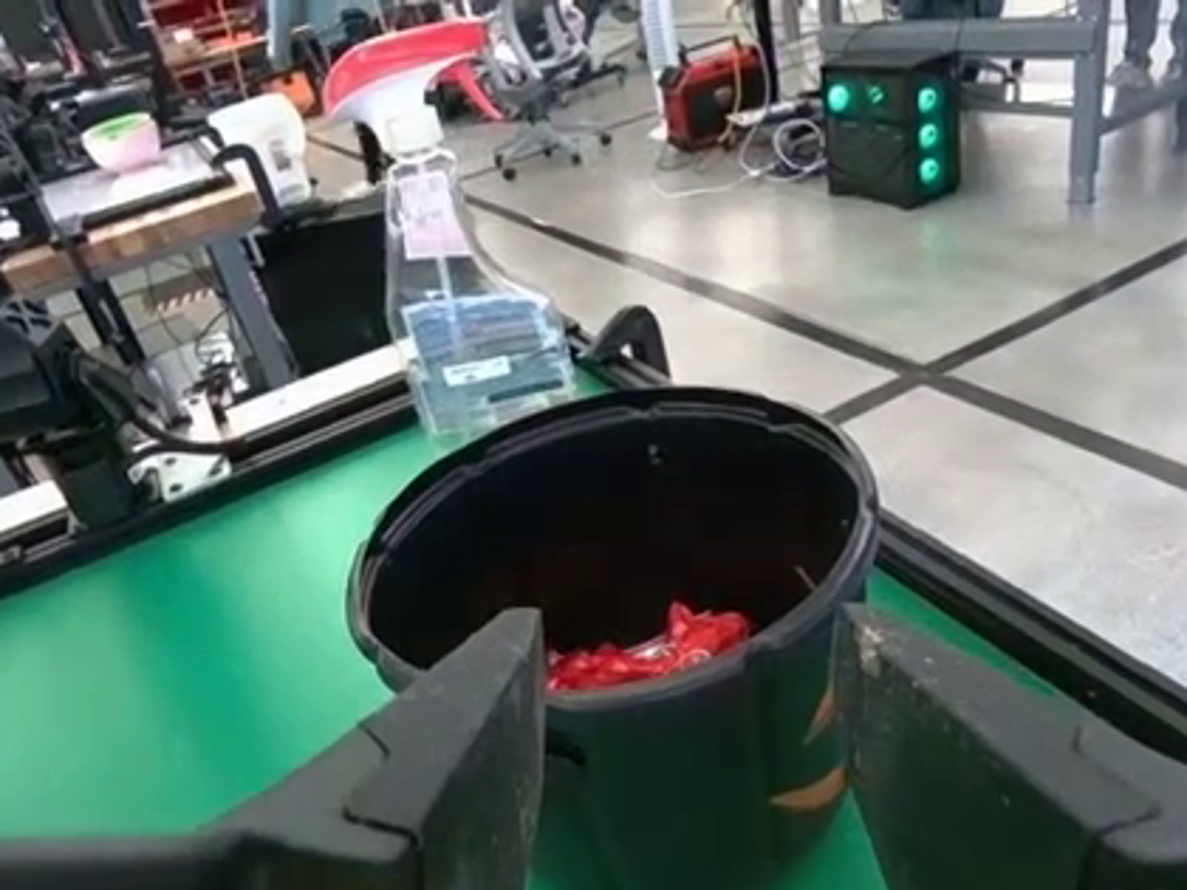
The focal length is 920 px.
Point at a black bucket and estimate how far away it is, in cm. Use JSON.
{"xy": [654, 495], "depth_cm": 39.3}
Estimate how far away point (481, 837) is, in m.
0.07
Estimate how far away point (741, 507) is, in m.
0.38
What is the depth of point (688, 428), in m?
0.37
